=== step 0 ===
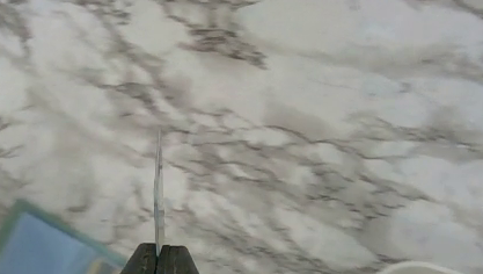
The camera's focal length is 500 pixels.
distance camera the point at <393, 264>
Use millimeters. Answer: approximately 345 millimetres
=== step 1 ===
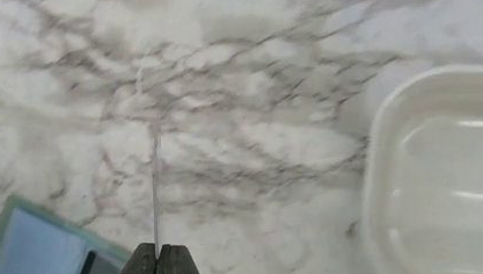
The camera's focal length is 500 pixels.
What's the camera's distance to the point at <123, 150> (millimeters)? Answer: approximately 360 millimetres
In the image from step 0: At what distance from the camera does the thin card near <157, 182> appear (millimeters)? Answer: approximately 376 millimetres
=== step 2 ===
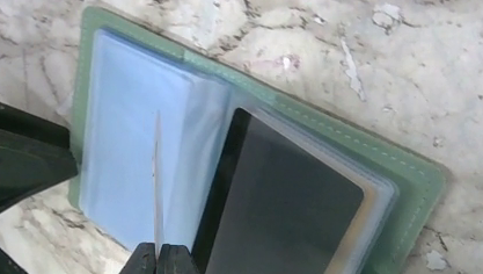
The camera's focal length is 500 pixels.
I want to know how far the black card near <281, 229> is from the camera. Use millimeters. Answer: approximately 170 millimetres
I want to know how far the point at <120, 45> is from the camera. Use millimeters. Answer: approximately 202 millimetres
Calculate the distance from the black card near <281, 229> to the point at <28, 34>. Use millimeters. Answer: approximately 174 millimetres
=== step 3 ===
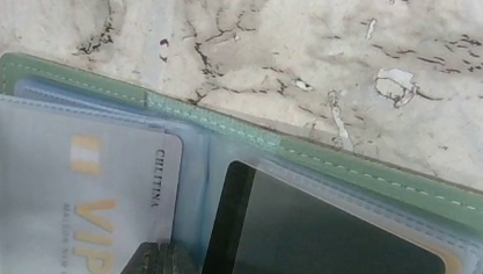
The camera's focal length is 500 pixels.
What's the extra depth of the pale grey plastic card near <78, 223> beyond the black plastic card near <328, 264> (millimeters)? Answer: approximately 32 millimetres
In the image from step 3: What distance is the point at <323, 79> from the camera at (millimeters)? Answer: approximately 122 millimetres
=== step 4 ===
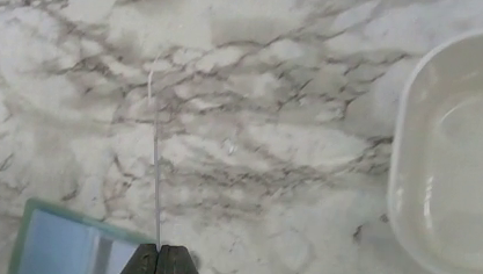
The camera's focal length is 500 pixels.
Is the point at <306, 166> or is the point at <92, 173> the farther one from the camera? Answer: the point at <92, 173>
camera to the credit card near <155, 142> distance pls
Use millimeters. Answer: approximately 357 millimetres
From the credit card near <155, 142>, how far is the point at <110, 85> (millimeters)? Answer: approximately 63 millimetres
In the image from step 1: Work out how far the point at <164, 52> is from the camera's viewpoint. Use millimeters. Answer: approximately 361 millimetres
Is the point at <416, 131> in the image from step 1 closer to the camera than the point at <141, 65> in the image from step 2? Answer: no
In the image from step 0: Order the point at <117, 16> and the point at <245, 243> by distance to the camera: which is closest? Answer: the point at <245, 243>
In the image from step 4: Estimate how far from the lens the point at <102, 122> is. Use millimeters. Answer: approximately 378 millimetres
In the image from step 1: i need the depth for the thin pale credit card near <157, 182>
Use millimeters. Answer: approximately 348 millimetres
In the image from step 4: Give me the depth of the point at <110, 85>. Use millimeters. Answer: approximately 381 millimetres
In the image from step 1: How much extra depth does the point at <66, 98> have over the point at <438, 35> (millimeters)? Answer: approximately 72 millimetres
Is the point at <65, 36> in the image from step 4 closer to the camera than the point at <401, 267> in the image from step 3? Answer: no
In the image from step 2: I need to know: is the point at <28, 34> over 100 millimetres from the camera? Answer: yes
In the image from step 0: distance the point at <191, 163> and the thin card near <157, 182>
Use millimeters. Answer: approximately 30 millimetres
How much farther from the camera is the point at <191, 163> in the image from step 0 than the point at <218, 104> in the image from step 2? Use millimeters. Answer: 196 millimetres
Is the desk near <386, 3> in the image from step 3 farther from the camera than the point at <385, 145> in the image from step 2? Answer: no
